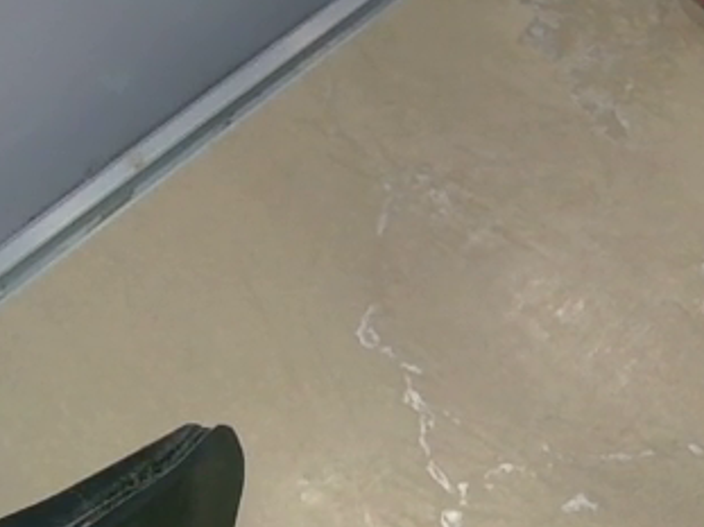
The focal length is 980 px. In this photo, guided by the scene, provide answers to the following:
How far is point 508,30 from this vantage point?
44.9 cm

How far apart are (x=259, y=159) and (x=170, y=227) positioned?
0.153 feet

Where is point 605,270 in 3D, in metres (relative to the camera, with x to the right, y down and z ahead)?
(0.107, 0.003, 0.398)

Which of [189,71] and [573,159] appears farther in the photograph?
[189,71]

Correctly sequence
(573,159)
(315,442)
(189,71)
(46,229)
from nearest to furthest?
1. (315,442)
2. (573,159)
3. (46,229)
4. (189,71)

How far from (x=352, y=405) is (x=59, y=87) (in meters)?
0.18

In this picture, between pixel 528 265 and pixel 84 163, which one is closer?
pixel 528 265

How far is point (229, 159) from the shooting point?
0.43 meters

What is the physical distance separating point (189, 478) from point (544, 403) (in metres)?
0.27

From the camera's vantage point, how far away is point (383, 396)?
38.6 cm

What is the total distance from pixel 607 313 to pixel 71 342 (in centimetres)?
21.3

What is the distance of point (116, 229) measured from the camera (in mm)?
424

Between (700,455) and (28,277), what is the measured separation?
29.0 cm

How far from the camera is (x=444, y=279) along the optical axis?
40.3cm

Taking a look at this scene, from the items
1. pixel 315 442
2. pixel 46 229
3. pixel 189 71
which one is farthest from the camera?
pixel 189 71

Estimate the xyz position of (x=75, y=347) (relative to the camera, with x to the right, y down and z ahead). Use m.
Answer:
(-0.105, 0.033, 0.406)

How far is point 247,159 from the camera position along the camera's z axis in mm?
432

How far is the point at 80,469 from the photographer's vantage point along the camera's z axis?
1.266 feet

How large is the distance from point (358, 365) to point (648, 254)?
0.13 meters

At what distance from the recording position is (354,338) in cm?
39.7

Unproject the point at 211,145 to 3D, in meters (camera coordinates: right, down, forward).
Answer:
(-0.057, -0.050, 0.436)

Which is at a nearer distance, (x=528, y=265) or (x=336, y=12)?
(x=528, y=265)

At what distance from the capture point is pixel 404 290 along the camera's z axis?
0.40m
